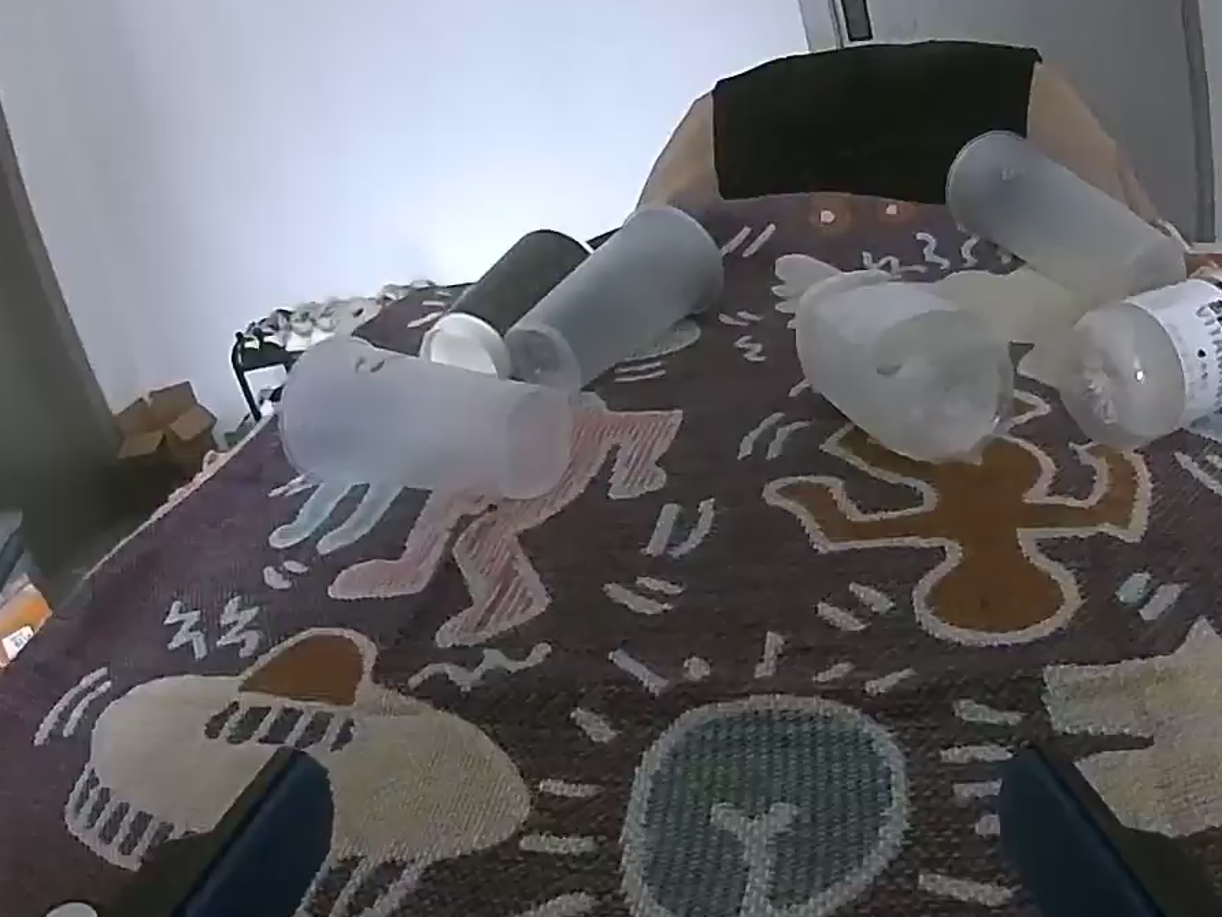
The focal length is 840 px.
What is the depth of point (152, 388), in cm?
259.1
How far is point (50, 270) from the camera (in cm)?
224.5
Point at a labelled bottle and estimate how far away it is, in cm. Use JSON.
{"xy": [1151, 362], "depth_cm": 30.3}
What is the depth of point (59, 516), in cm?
229.5
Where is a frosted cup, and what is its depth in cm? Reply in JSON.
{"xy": [367, 411], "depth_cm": 41.6}
